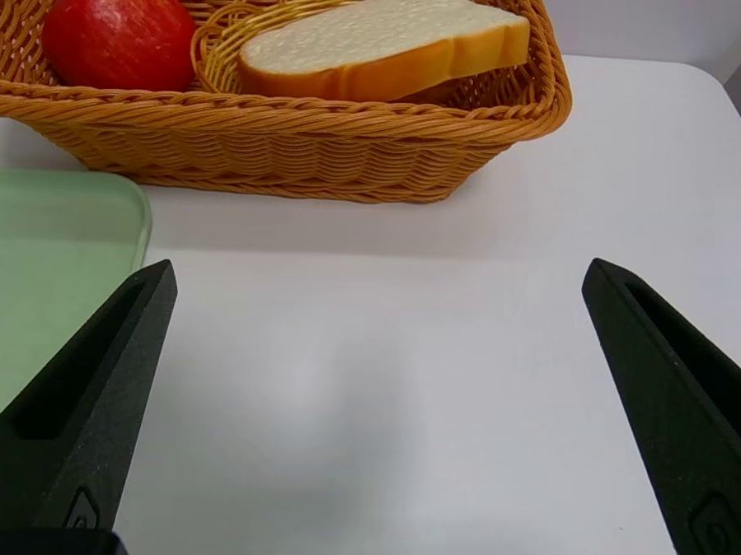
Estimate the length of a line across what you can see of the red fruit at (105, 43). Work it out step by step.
Physical span ~ 7.4 cm
Opposite edges: (42, 42), (189, 46)
Span in the image = sqrt((189 - 42)**2 + (46 - 42)**2) = 147 px
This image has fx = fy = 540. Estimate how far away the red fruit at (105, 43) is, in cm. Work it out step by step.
Depth = focal length * physical span / span in the image = 540 * 7.4 / 147 = 27.2 cm
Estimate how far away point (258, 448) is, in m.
0.243
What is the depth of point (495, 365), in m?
0.276
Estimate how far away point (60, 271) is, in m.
0.287
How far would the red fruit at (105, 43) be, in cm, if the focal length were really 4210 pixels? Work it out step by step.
Depth = focal length * physical span / span in the image = 4210 * 7.4 / 147 = 211.9 cm
